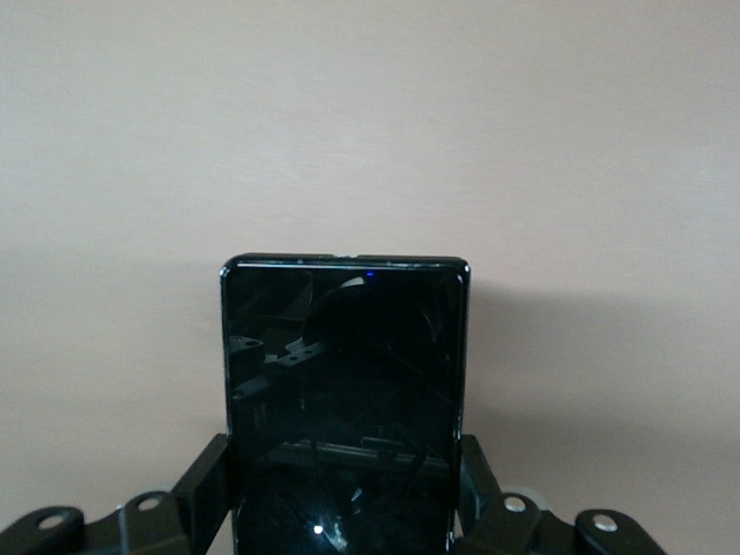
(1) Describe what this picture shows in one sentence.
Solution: A phone with a dark, reflective screen sits between two black gripper fingers in front of a plain beige surface.
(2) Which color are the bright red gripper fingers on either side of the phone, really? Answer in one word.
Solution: Black
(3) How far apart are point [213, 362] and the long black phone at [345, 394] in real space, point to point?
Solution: 4.0 inches
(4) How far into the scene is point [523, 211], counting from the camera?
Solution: 7.7 inches
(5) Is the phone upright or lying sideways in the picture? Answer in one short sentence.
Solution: The phone is upright in the picture.
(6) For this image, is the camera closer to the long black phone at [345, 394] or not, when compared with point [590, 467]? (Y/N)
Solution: Y
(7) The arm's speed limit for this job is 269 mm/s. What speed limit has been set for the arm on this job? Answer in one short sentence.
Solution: The arm's speed limit is 269 mm/s.
